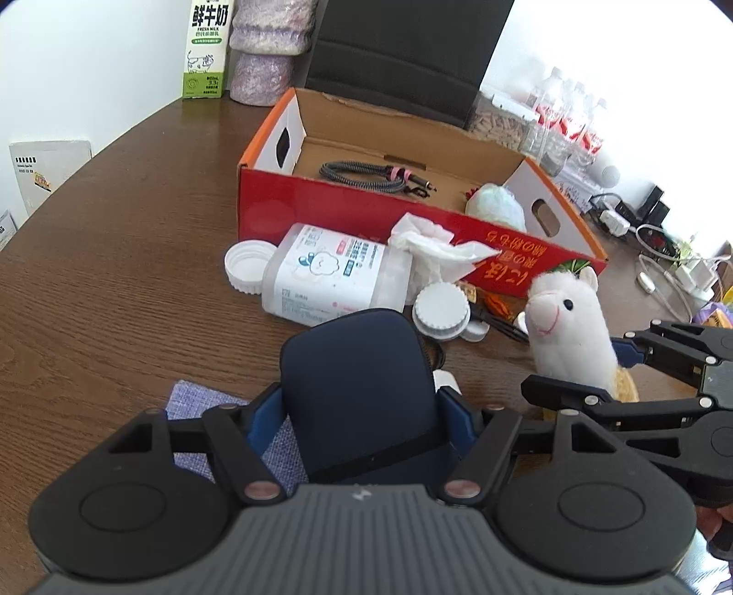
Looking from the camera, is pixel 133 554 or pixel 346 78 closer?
pixel 133 554

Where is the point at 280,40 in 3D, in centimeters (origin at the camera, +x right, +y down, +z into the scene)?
(-12.2, -39.3, 37.9)

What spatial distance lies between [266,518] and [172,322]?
0.600 feet

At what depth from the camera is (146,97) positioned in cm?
52.1

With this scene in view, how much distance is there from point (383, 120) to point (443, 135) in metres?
0.082

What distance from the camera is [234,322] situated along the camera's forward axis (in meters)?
0.209

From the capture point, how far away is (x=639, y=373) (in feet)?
0.948

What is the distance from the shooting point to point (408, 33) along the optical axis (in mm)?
375

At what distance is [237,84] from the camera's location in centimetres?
44.3

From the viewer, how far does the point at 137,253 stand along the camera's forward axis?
0.223 metres

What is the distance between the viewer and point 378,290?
197 millimetres

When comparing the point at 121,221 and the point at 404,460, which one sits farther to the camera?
the point at 121,221

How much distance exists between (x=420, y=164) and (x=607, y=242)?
14.88 inches

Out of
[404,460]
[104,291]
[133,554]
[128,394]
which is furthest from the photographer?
[104,291]

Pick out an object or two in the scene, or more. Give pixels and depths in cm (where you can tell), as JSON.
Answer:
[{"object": "lilac cloth", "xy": [197, 403]}, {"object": "milk carton", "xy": [206, 51], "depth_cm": 39.6}, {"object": "wipes jar", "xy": [330, 275], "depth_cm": 19.5}, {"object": "braided cable", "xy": [367, 176]}, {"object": "navy blue case", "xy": [358, 366], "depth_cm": 13.9}, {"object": "red cardboard box", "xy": [348, 206], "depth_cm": 22.2}]

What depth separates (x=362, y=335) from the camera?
14.4 cm

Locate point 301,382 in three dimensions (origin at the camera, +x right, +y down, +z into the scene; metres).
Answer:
(-0.026, 0.032, 0.140)

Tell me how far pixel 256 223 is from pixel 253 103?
1.212 feet
